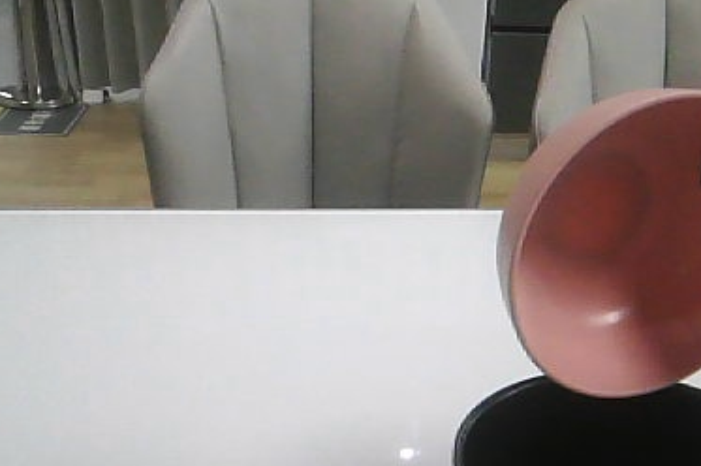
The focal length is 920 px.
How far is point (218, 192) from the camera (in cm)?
130.7
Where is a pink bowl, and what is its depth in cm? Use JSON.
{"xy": [632, 273], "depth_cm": 42.0}
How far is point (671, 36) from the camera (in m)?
1.405
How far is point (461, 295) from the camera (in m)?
0.769
